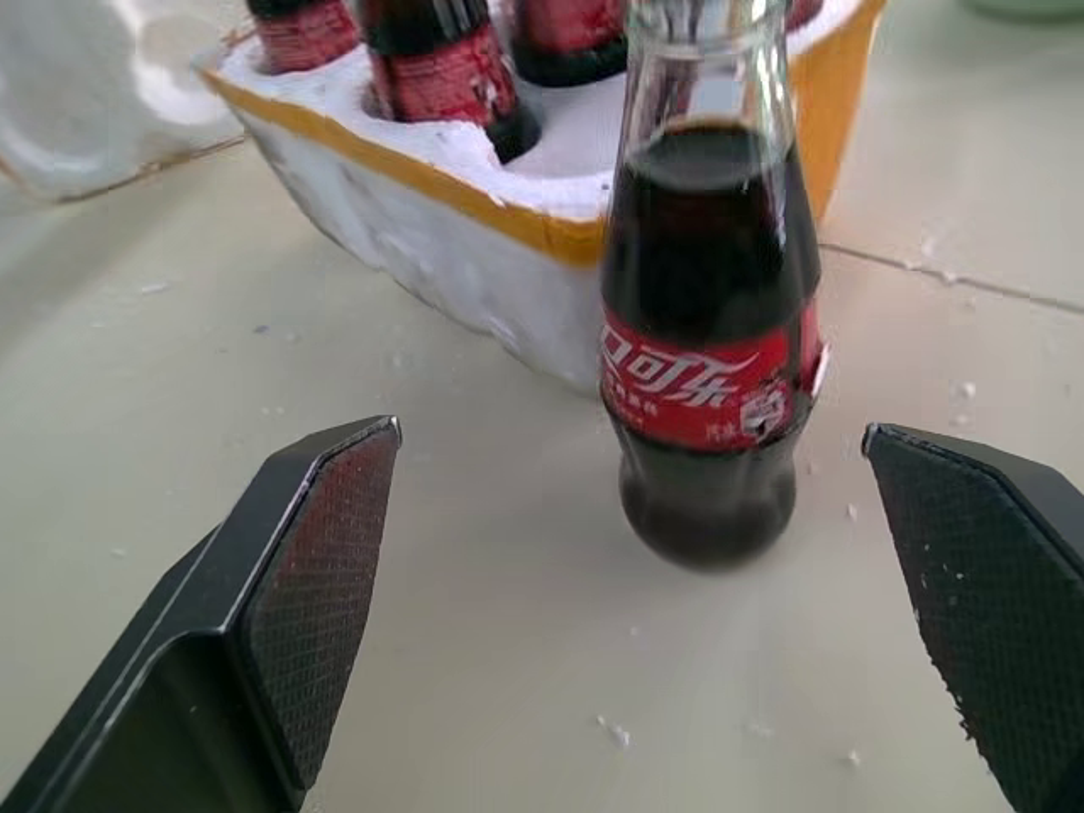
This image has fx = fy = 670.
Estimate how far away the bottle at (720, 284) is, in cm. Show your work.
Actual size ≈ 4.9 cm
Edge pixels: (602, 284), (818, 284)
Size in the image = 818 - 602 = 216 px
Distance from the camera = focal length × actual size / size in the image = 670 × 4.9 / 216 = 15.2 cm
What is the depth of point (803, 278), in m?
0.147
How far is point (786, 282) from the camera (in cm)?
14.2
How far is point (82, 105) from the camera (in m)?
0.428
